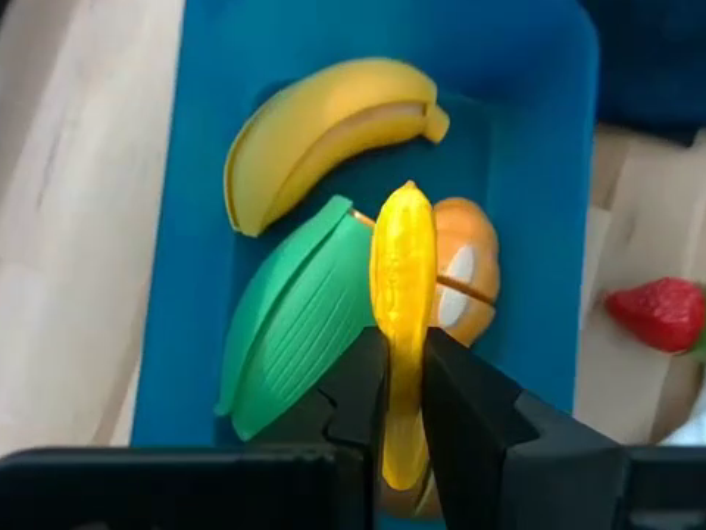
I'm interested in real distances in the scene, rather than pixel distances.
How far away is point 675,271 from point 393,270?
18.0 centimetres

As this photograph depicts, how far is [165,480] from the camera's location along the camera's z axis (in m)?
0.035

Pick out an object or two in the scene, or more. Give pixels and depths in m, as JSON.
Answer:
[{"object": "yellow banana", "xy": [327, 133], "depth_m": 0.176}, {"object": "red strawberry", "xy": [659, 312], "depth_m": 0.187}]

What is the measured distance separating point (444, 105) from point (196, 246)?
0.124 m

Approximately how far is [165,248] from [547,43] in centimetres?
14.2

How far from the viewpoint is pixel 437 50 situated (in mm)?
183

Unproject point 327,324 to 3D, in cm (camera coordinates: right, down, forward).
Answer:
(-0.9, 2.0, 16.2)

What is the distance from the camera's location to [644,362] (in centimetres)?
20.9

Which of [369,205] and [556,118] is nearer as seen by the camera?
[556,118]

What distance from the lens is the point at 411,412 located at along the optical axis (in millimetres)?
99

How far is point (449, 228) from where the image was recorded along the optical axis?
0.179 meters

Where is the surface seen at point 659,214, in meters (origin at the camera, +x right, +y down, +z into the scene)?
(0.142, -0.024, 0.216)

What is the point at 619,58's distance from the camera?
8.17 inches

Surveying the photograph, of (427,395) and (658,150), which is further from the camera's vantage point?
(658,150)

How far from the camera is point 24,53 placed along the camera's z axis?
203 millimetres

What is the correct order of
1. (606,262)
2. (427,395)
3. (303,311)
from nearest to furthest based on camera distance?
(427,395) → (303,311) → (606,262)

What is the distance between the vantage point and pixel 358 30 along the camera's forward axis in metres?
0.174

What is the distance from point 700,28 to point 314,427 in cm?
26.3
